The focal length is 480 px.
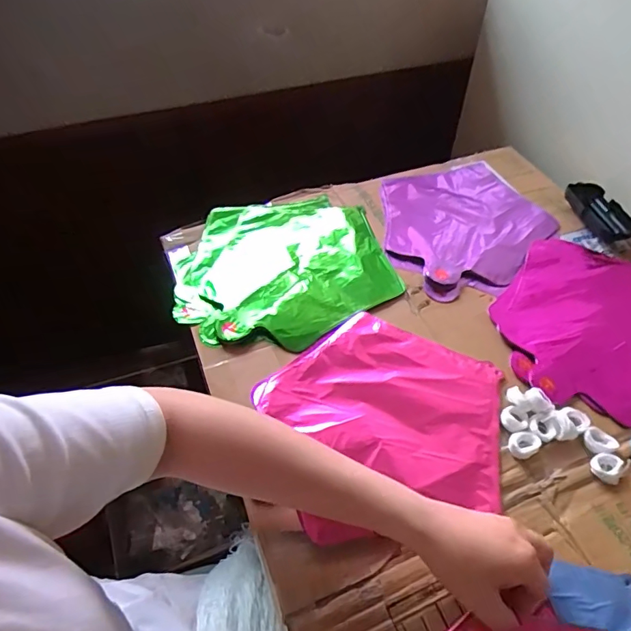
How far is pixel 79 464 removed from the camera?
0.30m

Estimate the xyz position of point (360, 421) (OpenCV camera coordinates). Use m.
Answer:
(0.043, 0.102, 0.464)

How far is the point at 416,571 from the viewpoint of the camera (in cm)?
39.1

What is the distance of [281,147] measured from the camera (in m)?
1.00

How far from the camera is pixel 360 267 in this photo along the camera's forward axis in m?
0.60

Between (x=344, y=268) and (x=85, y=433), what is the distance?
1.223 feet

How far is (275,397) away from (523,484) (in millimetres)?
243

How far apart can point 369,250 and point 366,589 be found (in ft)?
1.26

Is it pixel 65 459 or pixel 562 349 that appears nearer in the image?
pixel 65 459

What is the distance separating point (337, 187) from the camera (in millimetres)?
721

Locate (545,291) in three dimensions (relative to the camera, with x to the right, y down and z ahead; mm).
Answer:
(276, -29, 576)

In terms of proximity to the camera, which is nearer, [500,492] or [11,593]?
[11,593]

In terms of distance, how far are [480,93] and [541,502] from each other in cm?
89.3

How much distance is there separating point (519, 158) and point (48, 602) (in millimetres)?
814

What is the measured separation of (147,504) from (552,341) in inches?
30.66

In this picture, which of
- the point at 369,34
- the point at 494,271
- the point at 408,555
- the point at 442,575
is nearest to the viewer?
the point at 442,575

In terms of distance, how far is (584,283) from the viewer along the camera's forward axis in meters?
0.58

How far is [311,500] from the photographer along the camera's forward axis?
0.36m

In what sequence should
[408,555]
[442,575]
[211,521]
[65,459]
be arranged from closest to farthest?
[65,459]
[442,575]
[408,555]
[211,521]

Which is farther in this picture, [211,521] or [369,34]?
[369,34]

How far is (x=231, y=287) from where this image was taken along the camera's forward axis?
60.1 centimetres

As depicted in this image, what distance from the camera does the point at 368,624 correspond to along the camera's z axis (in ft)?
1.22

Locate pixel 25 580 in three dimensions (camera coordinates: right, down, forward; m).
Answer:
(-0.145, 0.132, 0.239)
